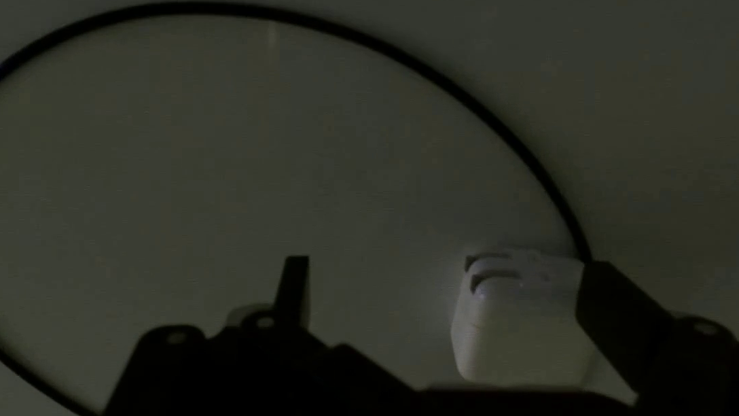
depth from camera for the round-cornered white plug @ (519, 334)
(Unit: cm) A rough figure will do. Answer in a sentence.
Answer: From where the picture was taken, the round-cornered white plug @ (519, 334) is about 18 cm away.
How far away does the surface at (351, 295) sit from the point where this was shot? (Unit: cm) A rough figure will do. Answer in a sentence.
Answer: The z-distance from the camera to the surface at (351, 295) is 20 cm.
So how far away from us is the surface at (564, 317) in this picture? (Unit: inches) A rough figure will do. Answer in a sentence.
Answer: From where the picture was taken, the surface at (564, 317) is about 7 in away.
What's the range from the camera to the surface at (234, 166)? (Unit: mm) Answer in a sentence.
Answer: The surface at (234, 166) is at a depth of 180 mm.
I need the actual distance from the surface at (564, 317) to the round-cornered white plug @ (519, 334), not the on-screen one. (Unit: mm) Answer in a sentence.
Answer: The actual distance between the surface at (564, 317) and the round-cornered white plug @ (519, 334) is close to 17 mm.
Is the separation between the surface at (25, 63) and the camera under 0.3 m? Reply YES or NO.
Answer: YES
